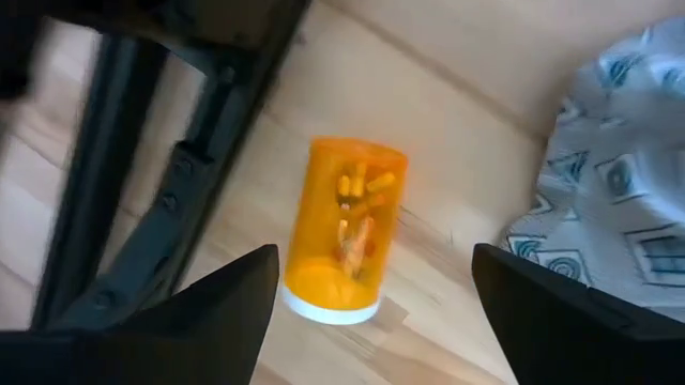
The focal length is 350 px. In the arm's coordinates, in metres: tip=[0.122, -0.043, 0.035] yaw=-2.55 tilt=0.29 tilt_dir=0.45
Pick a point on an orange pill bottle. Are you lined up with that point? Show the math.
Orange pill bottle: pixel (340, 240)
Going straight down, the gripper lands at: (392, 222)
Error right in the image ≈ -0.016 m
Error up in the image ≈ -0.005 m
Image right, in the arm's axes = (cos(yaw), sin(yaw)) = (cos(-2.55), sin(-2.55)) = (-0.830, -0.558)
Image up, in the arm's axes = (-sin(yaw), cos(yaw)) = (0.558, -0.830)
Move = error right · image right + error up · image up = -0.016 · (-0.830, -0.558) + (-0.005) · (0.558, -0.830) = (0.010, 0.013) m
Target = tip + move = (0.122, -0.043) + (0.010, 0.013) = (0.132, -0.030) m
Distance to move = √(0.010² + 0.013²) = 0.016 m
Lined up (within 0.02 m)? 0.016 < 0.02, so yes
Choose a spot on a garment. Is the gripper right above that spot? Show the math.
Garment: pixel (600, 230)
Going straight down, the gripper lands at: (392, 222)
Error right in the image ≈ 0.070 m
Error up in the image ≈ 0.005 m, after correcting for the viewing angle (in raw pixels, the point is below the landing spot)
Image right, in the arm's axes = (cos(yaw), sin(yaw)) = (cos(-2.55), sin(-2.55)) = (-0.830, -0.558)
Image up, in the arm's axes = (-sin(yaw), cos(yaw)) = (0.558, -0.830)
Move = error right · image right + error up · image up = 0.070 · (-0.830, -0.558) + 0.005 · (0.558, -0.830) = (-0.055, -0.043) m
Target = tip + move = (0.122, -0.043) + (-0.055, -0.043) = (0.067, -0.086) m
Distance to move = √((-0.055)² + (-0.043)²) = 0.070 m
Lined up (within 0.02 m)? 0.070 ≥ 0.02, so no
